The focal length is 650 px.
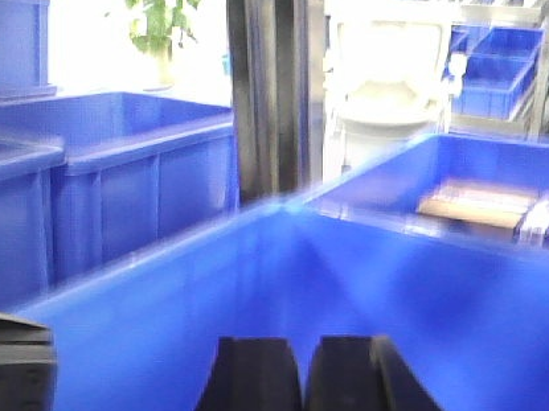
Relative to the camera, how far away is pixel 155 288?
0.42 m

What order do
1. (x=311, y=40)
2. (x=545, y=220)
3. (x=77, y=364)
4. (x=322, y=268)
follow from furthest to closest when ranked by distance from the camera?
(x=311, y=40) → (x=545, y=220) → (x=322, y=268) → (x=77, y=364)

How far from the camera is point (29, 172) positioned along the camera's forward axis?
1.977ft

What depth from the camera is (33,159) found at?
1.977ft

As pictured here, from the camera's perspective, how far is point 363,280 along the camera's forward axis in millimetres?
522

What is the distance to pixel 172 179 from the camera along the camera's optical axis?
784mm

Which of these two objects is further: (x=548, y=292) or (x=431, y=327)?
(x=431, y=327)

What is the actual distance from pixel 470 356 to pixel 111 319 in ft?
0.86

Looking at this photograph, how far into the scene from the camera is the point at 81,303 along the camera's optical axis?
1.218 ft

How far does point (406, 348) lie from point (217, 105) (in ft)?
1.87

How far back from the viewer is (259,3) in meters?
0.77

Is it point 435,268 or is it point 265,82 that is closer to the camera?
point 435,268

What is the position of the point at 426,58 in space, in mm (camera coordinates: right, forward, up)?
(484, 2066, 465)

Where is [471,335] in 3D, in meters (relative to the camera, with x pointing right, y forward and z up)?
(0.146, 0.480, -0.096)

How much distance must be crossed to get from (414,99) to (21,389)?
6.733ft

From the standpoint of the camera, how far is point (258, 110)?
81.7 cm

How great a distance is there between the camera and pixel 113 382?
404 millimetres

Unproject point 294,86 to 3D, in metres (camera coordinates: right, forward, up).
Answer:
(0.025, 0.807, 0.146)

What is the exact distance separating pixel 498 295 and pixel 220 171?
18.95 inches

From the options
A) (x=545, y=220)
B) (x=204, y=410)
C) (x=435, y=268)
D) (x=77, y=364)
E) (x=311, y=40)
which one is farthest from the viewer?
(x=311, y=40)

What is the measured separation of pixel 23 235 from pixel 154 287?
241 millimetres

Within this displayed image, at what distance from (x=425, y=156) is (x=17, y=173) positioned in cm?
50.9

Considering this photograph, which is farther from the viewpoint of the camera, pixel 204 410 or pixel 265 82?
pixel 265 82
